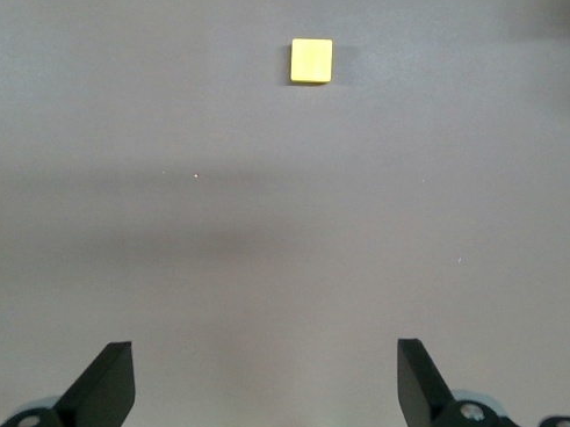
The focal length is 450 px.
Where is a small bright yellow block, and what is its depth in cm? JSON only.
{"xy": [311, 52], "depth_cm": 54.6}
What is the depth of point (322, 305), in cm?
64.9
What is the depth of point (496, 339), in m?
0.655
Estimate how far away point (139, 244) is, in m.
0.637
